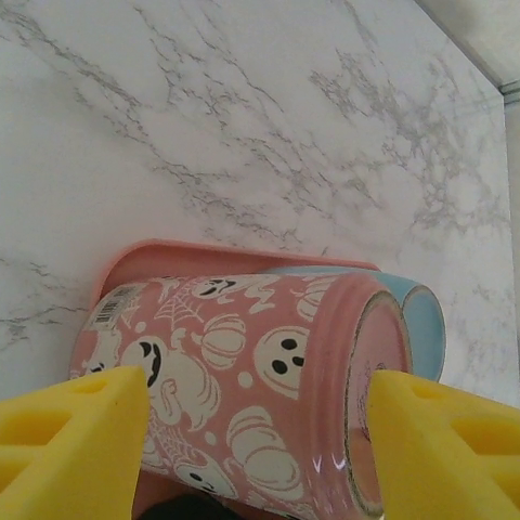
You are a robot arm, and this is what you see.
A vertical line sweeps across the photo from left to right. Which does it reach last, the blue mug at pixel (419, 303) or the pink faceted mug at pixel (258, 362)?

The blue mug.

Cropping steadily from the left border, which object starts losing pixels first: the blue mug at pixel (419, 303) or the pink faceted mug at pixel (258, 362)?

The pink faceted mug.

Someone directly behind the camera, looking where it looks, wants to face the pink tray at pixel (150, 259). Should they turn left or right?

Left.

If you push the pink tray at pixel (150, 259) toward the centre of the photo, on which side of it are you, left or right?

Left.

